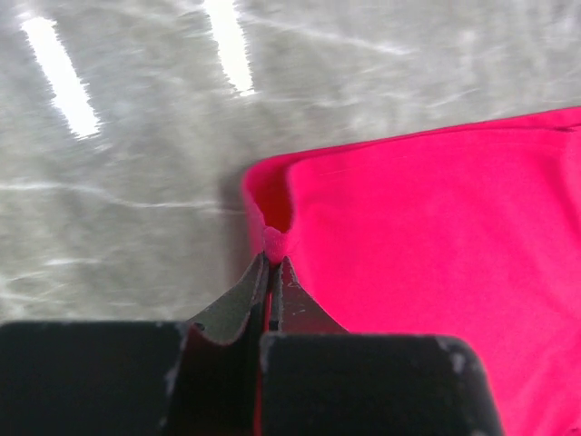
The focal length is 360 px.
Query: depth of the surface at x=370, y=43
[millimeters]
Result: 203 mm
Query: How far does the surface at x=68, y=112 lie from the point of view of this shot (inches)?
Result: 6.8 in
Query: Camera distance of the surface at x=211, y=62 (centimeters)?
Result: 18.4 cm
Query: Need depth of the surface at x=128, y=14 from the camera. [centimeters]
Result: 16.6 cm
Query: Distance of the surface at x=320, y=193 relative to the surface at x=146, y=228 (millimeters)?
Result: 108 mm
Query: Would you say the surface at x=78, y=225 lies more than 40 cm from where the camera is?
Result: no
